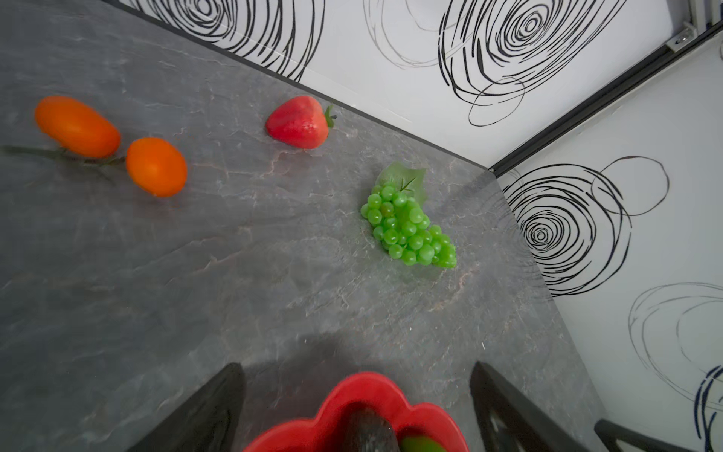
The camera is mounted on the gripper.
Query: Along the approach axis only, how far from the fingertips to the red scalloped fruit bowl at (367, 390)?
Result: That'd be 6.4 centimetres.
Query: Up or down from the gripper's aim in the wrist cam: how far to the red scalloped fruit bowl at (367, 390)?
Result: Moving 10.7 centimetres down aligns it.
